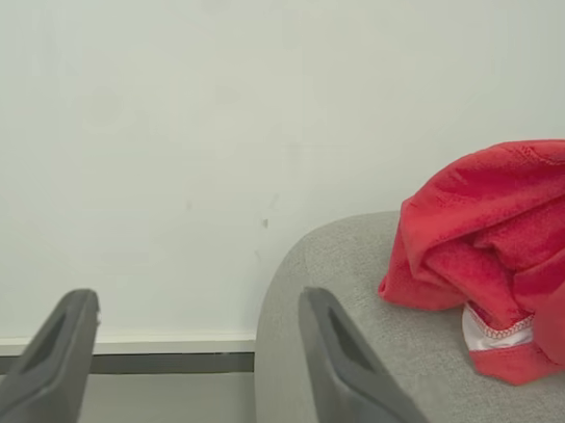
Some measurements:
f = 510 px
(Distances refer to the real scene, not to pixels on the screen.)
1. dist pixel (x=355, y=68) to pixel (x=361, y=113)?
Straight line: 49 mm.
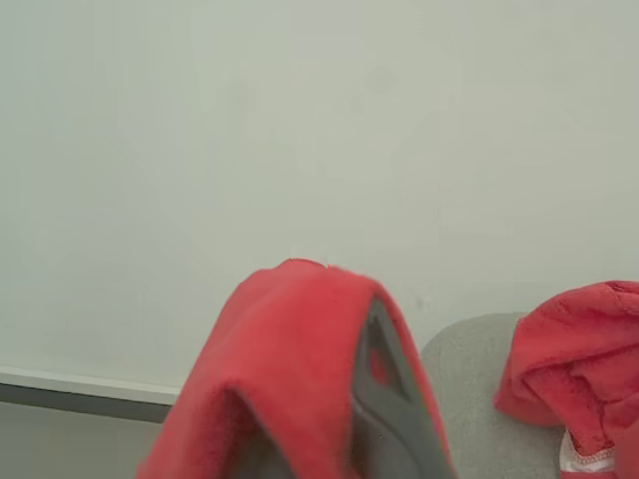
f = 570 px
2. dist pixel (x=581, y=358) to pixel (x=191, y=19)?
Straight line: 524 mm.
